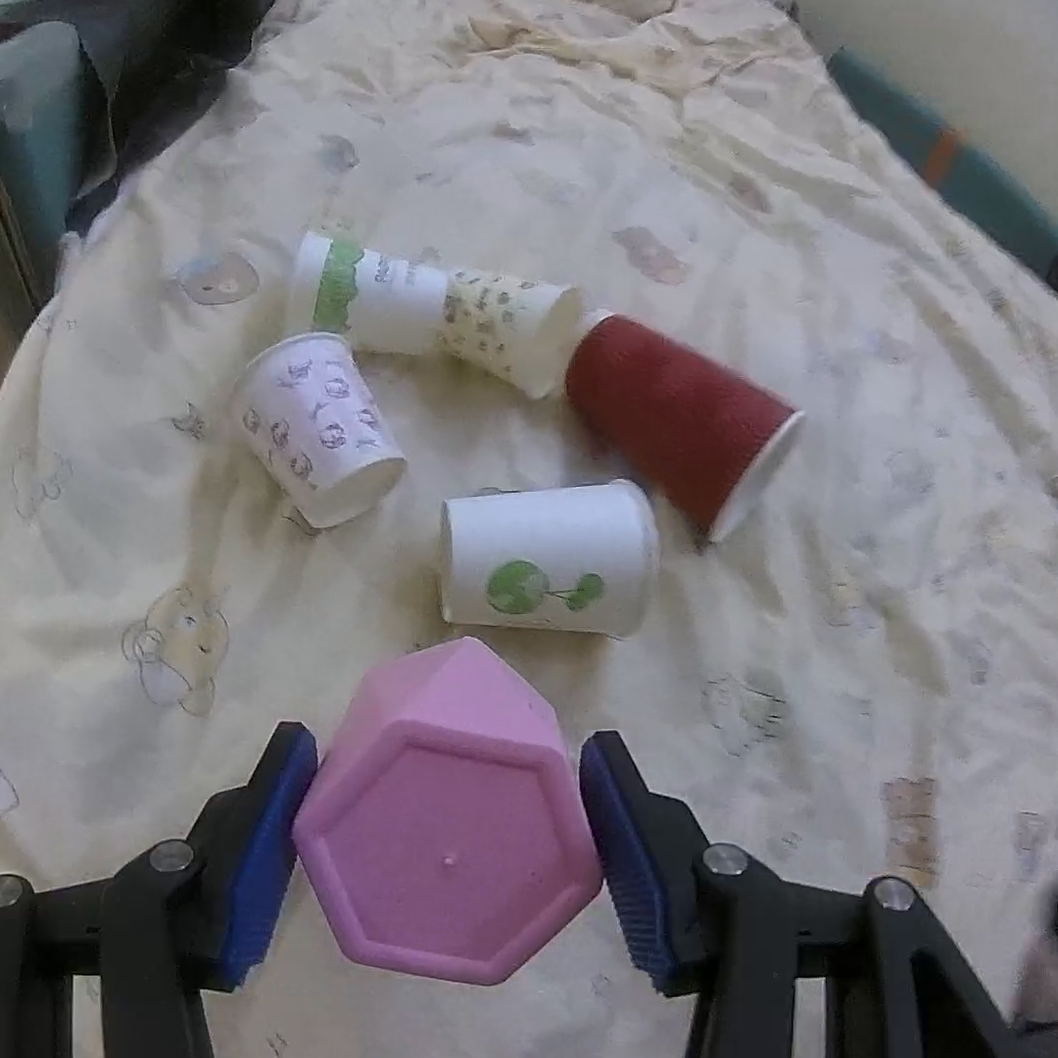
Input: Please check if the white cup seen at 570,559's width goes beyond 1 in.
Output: yes
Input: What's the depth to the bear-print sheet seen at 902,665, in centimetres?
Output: 29.5
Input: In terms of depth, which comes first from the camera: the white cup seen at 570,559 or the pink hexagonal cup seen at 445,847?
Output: pink hexagonal cup
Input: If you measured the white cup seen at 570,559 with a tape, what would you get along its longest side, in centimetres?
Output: 8.8
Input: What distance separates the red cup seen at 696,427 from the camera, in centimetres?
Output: 26.8
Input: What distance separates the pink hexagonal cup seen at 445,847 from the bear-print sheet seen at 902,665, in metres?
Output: 0.350
